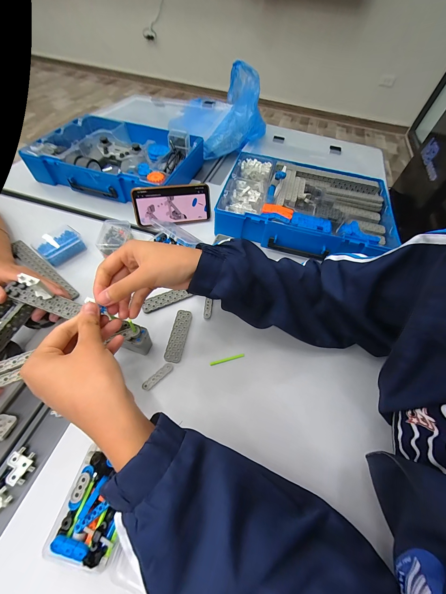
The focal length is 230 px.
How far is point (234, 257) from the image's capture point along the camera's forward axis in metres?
0.274

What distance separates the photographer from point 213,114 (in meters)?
0.799

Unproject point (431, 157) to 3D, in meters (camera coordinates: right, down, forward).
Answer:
(1.228, -0.822, 1.358)

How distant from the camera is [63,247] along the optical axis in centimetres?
42.4

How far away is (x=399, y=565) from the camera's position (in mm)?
197

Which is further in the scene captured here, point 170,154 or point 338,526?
point 170,154

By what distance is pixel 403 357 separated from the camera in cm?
21.2

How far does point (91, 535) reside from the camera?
0.738 feet

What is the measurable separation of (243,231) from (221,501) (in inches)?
16.66

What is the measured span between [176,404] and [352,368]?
27.3 cm

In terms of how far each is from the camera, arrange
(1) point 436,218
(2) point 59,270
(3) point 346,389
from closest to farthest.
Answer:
(3) point 346,389, (2) point 59,270, (1) point 436,218

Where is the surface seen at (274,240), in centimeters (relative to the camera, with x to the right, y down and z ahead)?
(10.3, -11.3, 46.2)

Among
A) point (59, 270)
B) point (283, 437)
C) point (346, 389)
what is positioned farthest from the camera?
point (59, 270)

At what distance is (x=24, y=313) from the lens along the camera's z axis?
1.050 ft

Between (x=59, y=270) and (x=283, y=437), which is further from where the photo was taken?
(x=59, y=270)

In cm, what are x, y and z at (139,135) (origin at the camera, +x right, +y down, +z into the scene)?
(-24.4, -47.4, 67.6)

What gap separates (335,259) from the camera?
33.4cm

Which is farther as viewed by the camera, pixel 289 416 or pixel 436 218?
pixel 436 218

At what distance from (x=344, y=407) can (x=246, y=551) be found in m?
0.226

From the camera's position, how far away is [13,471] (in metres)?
0.261

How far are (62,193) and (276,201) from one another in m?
0.513

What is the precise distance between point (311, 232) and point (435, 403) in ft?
1.047

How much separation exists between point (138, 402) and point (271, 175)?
22.68 inches
